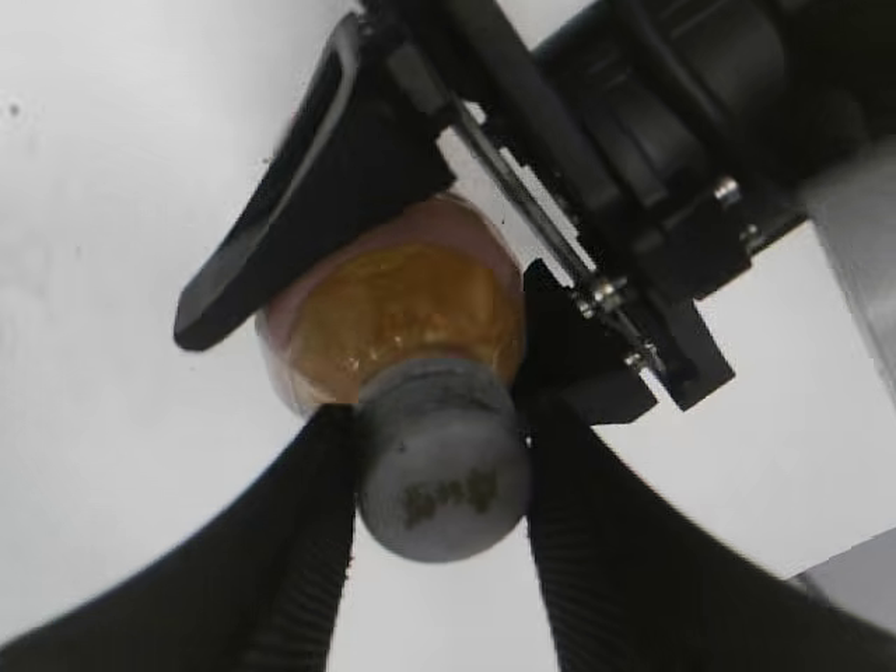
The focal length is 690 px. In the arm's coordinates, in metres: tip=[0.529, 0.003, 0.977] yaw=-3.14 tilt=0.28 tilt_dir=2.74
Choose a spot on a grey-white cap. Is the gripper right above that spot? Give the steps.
Grey-white cap: at (441, 478)
Going straight down, the gripper lands at: (444, 454)
Gap right in the picture ≈ -0.005 m
Gap up in the picture ≈ 0.009 m, after correcting for the viewing angle (in raw pixels, the point is below the landing spot)
Picture right, in the arm's axes = (cos(yaw), sin(yaw)) = (cos(-3.14), sin(-3.14)) = (-1.000, -0.002)
Picture up, in the arm's axes = (-sin(yaw), cos(yaw)) = (0.002, -1.000)
Move = gap right · picture right + gap up · picture up = -0.005 · (-1.000, -0.002) + 0.009 · (0.002, -1.000) = (0.005, -0.009) m
Target = tip + move = (0.529, 0.003) + (0.005, -0.009) = (0.534, -0.006) m
Length of the move = √(0.005² + (-0.009)²) = 0.010 m
Lined up (within 0.02 m)? 0.010 < 0.02, so yes
